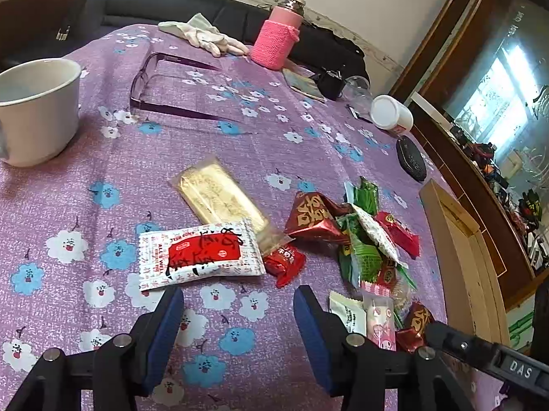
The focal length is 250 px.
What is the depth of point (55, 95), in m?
0.116
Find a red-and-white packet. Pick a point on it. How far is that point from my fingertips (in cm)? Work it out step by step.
Where the fingertips would meet: pixel (238, 289), depth ~ 13.1 cm
Red-and-white packet: pixel (223, 249), depth ~ 14.7 cm
Forward = object depth - fingertip depth = 14.7 - 13.1 = 1.6 cm
Right of the fingertips ~ -0.9 cm
Down from the fingertips ~ -2.0 cm
Straight-line distance = sqrt(forward**2 + right**2 + down**2) = sqrt(1.6**2 + (-0.9)**2 + (-2.0)**2) = 2.7 cm
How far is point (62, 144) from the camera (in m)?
0.155
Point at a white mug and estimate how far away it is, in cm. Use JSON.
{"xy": [49, 117], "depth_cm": 12.4}
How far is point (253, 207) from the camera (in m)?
0.175
